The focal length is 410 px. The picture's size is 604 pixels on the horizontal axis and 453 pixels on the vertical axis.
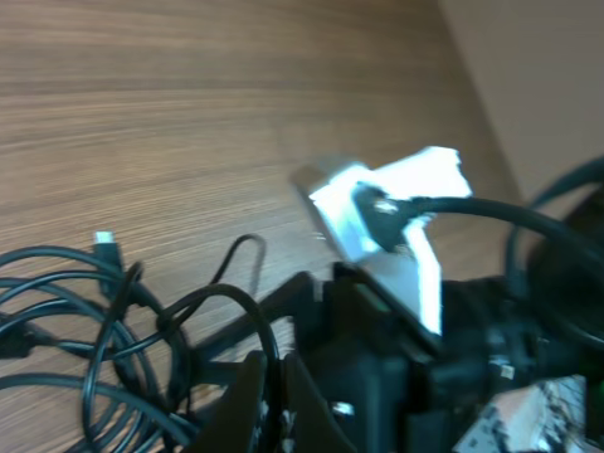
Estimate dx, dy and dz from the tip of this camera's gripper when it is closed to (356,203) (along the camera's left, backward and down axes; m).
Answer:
(-0.027, -0.061, -0.043)

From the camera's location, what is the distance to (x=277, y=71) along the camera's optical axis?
0.53 metres

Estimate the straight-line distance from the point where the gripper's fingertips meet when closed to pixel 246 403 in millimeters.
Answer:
28

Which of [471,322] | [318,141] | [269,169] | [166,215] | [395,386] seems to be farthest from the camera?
[318,141]

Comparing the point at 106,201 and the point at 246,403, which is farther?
the point at 106,201

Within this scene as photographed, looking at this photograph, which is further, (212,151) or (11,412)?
(212,151)

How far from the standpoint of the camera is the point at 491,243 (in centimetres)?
73.5

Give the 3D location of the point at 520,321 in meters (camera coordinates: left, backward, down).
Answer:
(-0.097, -0.187, 0.043)

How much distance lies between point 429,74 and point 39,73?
643 mm

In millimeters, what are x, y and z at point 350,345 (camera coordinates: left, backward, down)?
(-19, -161, 47)

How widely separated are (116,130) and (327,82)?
0.32 metres

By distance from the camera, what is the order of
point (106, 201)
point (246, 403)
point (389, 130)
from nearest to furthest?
1. point (246, 403)
2. point (106, 201)
3. point (389, 130)

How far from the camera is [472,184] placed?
29.55 inches

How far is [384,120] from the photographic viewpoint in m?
0.64

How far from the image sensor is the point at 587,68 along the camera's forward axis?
2.430 feet

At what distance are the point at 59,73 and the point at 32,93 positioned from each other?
0.111ft

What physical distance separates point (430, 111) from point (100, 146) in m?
0.57

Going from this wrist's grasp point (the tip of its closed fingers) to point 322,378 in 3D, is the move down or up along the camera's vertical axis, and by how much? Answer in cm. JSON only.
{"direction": "down", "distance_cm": 2.5}

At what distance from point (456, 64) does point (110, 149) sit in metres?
0.73

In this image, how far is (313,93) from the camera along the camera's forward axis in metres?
0.56

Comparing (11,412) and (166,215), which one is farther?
(166,215)

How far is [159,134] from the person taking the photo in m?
0.40

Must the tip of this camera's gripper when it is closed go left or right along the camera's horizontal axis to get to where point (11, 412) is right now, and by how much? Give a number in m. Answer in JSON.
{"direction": "left", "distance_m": 0.198}

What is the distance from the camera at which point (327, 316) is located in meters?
0.20

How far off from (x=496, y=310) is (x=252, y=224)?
0.952 feet

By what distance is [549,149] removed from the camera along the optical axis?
811 millimetres

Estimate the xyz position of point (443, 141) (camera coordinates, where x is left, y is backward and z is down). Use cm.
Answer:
(-24.7, -73.1, -14.9)
